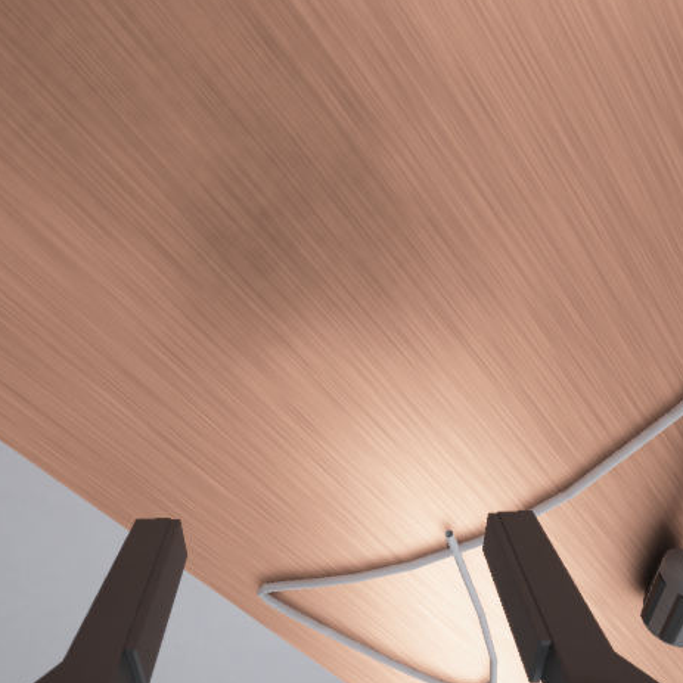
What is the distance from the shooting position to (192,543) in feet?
0.705

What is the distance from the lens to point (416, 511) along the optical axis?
0.695 feet

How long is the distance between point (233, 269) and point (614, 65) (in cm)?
12.4

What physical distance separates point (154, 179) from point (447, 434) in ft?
0.453

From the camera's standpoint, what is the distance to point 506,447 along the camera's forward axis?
0.198 meters

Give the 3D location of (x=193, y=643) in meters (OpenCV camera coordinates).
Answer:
(-0.535, 1.092, 1.776)

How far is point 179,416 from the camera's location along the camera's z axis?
18.4cm

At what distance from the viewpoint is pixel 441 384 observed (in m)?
0.183

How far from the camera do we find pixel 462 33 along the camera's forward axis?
132 millimetres

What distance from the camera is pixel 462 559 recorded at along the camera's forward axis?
0.222m

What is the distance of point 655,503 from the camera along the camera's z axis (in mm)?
216

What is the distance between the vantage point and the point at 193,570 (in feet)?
0.731

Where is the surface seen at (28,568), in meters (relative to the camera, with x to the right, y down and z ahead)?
(-1.011, 0.733, 1.564)

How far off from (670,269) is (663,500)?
0.108m

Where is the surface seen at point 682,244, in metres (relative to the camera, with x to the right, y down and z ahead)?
(0.110, -0.032, 0.163)

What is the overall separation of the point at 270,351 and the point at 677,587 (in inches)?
7.87
